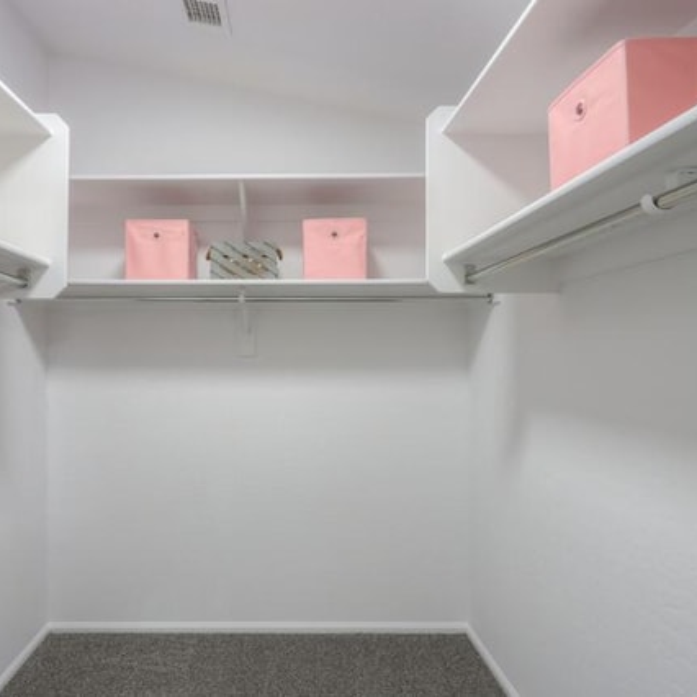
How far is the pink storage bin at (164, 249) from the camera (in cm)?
191.6
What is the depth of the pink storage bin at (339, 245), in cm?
189.6
